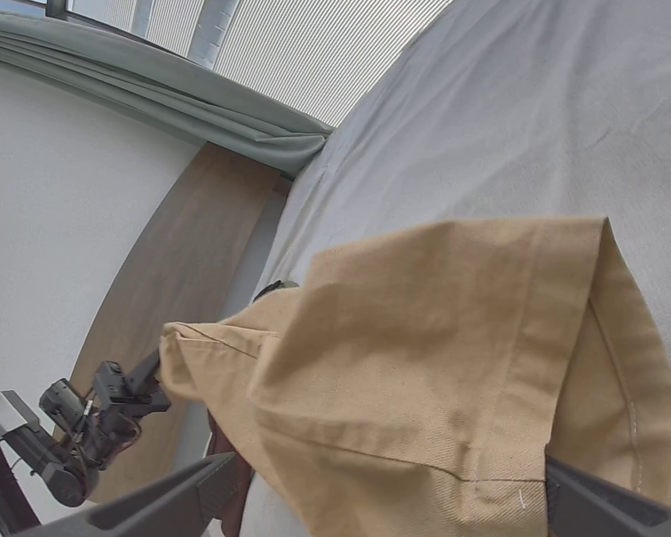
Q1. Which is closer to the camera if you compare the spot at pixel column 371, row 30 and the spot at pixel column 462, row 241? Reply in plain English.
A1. Comparing how far the spot at pixel column 371, row 30 and the spot at pixel column 462, row 241 are from the camera, the nearer is the spot at pixel column 462, row 241.

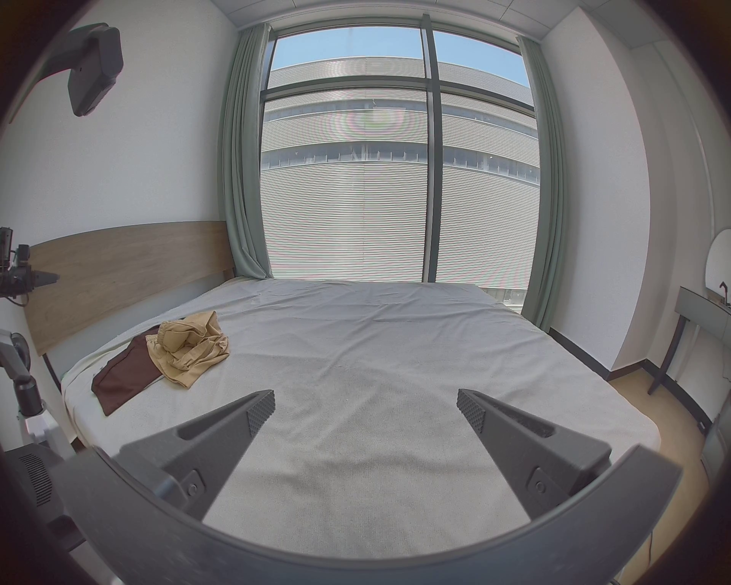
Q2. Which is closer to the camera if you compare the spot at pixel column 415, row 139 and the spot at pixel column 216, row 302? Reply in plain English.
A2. Comparing how far the spot at pixel column 415, row 139 and the spot at pixel column 216, row 302 are from the camera, the nearer is the spot at pixel column 216, row 302.

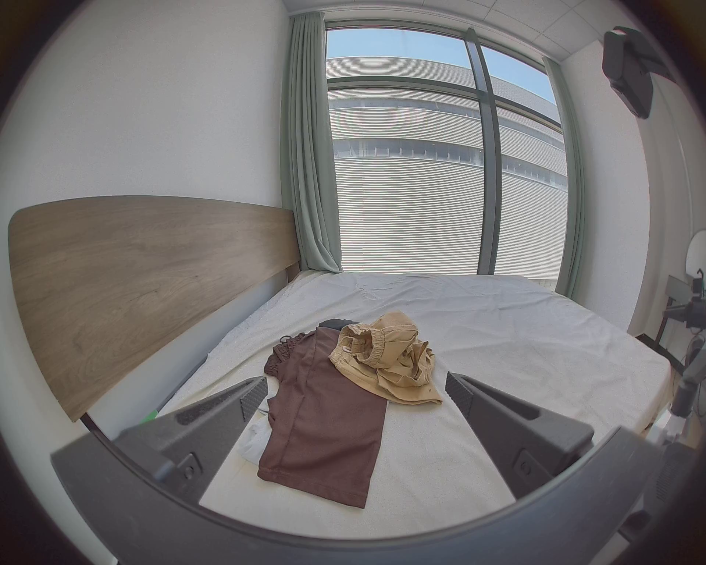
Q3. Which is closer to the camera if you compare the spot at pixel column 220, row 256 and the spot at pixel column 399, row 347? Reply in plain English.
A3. Comparing how far the spot at pixel column 220, row 256 and the spot at pixel column 399, row 347 are from the camera, the nearer is the spot at pixel column 399, row 347.

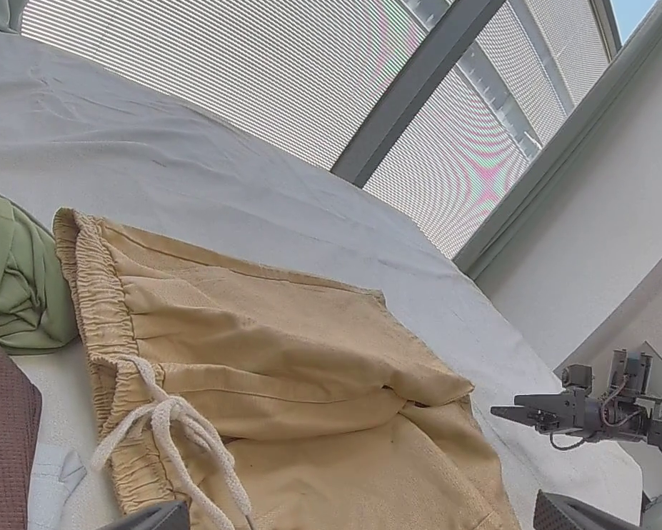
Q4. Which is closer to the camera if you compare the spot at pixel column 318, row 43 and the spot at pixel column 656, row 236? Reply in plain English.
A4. Comparing how far the spot at pixel column 318, row 43 and the spot at pixel column 656, row 236 are from the camera, the nearer is the spot at pixel column 318, row 43.

